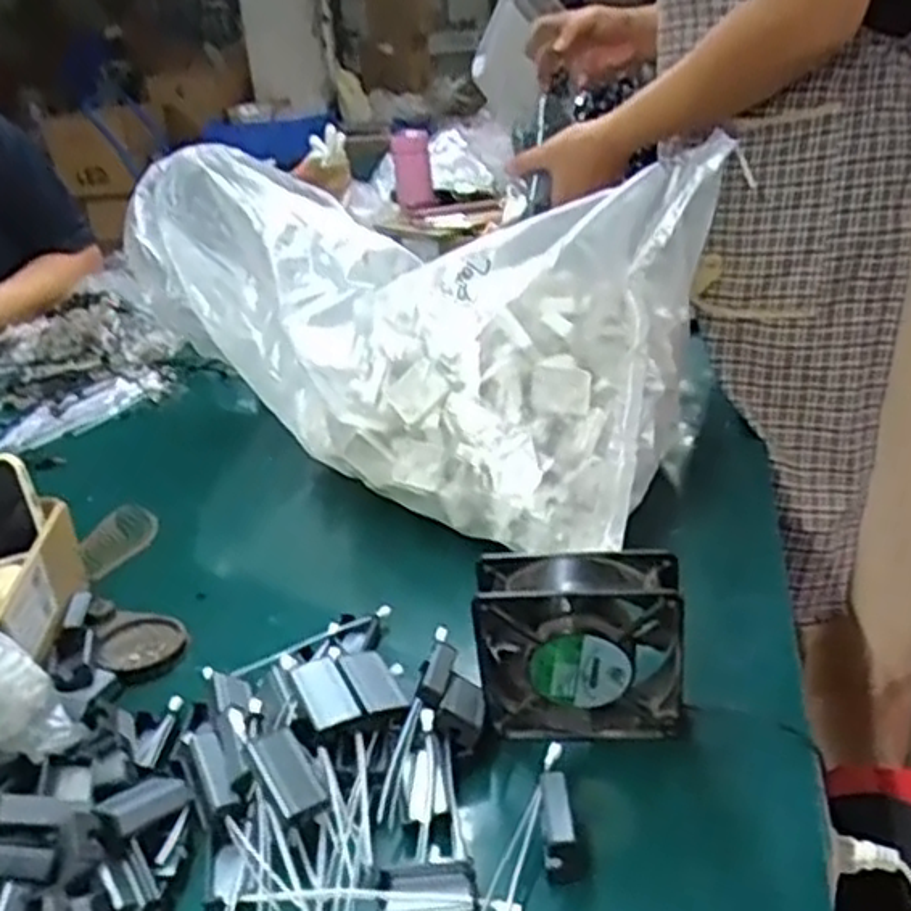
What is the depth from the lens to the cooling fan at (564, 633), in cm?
58.0
